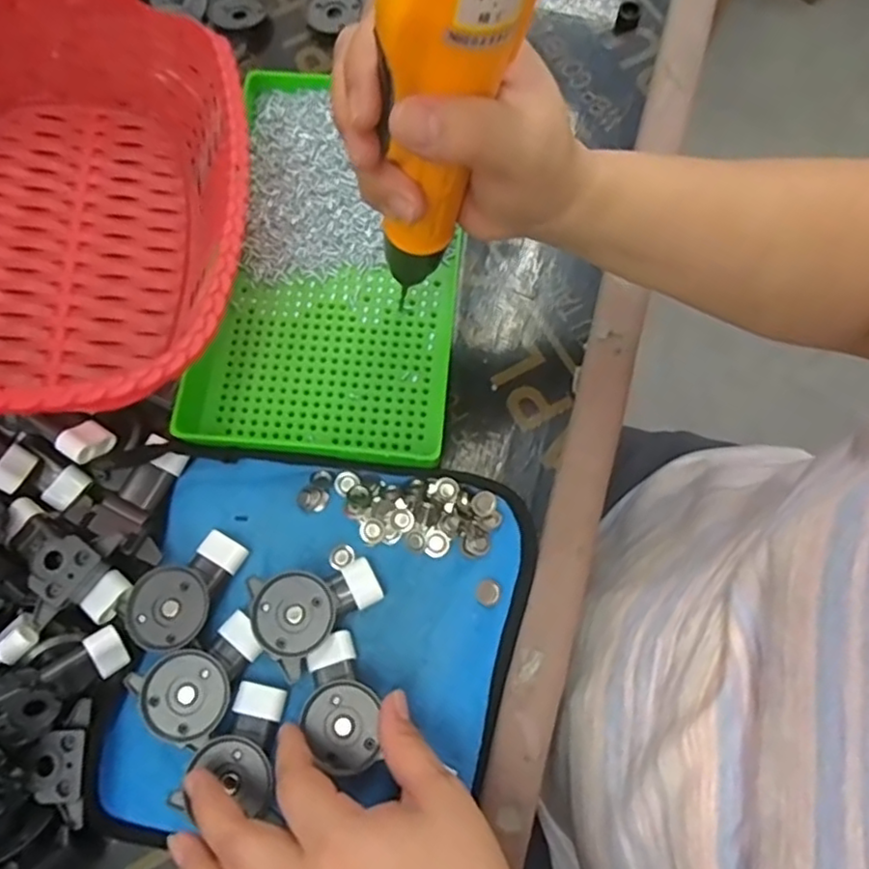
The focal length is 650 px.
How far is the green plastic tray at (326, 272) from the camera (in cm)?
39.1
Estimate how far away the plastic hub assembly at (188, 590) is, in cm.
34.7
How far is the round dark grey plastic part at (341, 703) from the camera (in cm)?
32.8
